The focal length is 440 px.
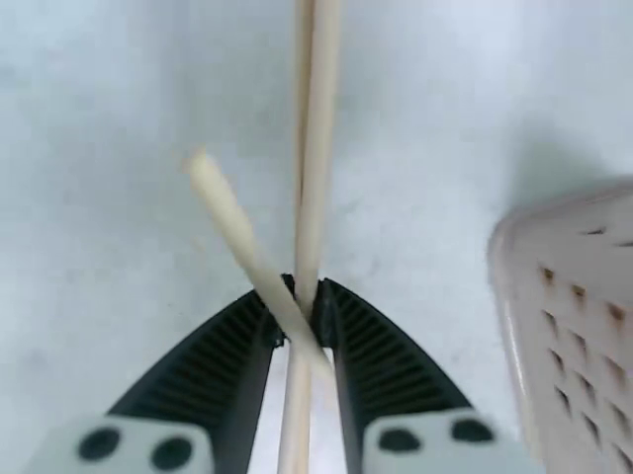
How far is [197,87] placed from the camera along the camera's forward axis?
0.478 ft

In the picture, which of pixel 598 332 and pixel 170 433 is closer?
pixel 170 433

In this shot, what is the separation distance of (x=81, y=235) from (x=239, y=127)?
0.07 m

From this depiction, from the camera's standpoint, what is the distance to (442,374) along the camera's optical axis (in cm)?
9.5

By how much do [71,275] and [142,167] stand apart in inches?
1.87

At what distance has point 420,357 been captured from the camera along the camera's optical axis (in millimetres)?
99

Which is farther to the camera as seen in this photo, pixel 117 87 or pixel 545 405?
pixel 545 405

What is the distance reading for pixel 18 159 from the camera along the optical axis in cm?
14.7

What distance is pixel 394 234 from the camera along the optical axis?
0.17 metres

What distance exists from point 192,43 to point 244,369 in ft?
0.34

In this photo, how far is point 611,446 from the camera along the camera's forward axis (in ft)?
0.45

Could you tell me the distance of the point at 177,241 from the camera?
15.9 centimetres

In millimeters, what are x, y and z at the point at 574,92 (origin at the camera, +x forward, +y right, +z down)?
(159, 88, -52)

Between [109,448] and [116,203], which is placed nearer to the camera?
[109,448]

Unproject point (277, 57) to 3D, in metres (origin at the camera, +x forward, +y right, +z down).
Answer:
(0.146, -0.016, -0.059)

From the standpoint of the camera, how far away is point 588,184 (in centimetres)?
16.9

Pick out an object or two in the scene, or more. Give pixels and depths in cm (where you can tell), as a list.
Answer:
- chopsticks [316,118]
- basket [564,296]: 14.6 cm

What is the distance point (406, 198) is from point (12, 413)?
171mm
